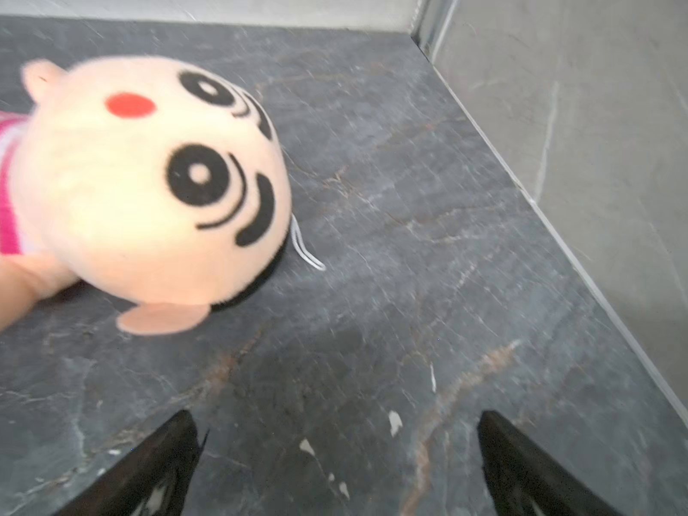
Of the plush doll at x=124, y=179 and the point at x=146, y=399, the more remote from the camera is the point at x=146, y=399.
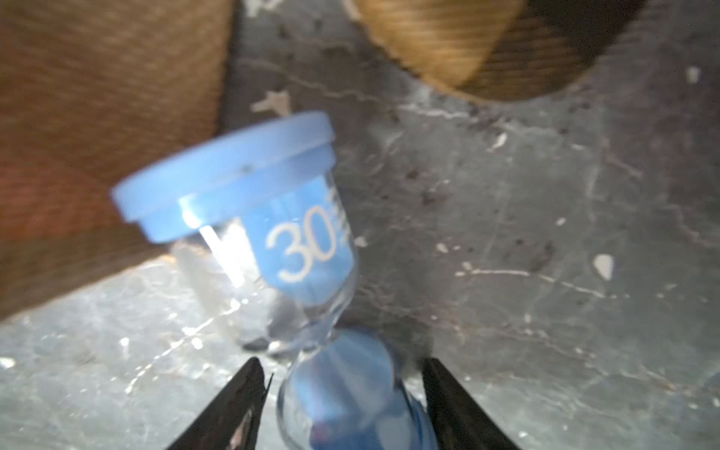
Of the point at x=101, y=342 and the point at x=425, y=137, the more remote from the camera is the point at x=101, y=342.
